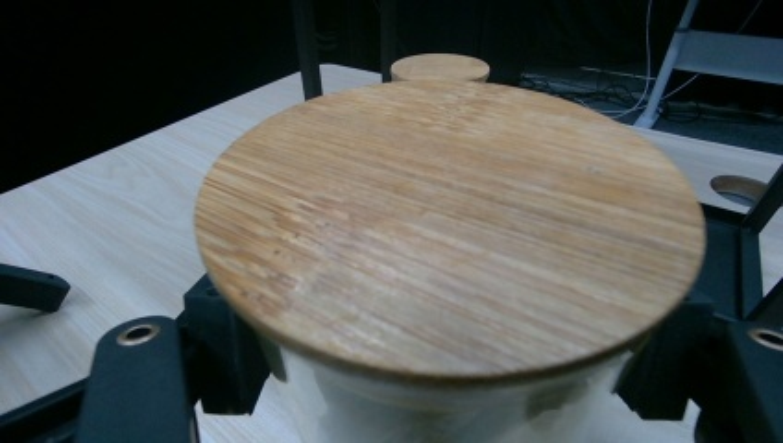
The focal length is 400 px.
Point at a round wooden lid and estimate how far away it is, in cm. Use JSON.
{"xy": [425, 67], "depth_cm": 27.0}
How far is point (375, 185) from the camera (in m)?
0.065
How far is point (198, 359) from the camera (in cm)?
7.7
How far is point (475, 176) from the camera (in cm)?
6.7
